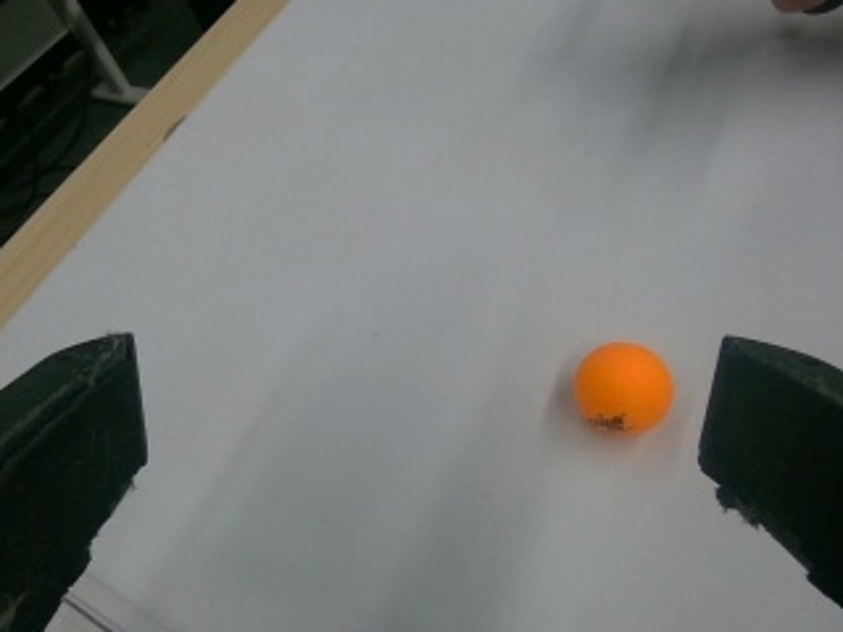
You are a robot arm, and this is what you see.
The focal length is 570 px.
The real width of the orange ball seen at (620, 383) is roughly 1.5 inches.
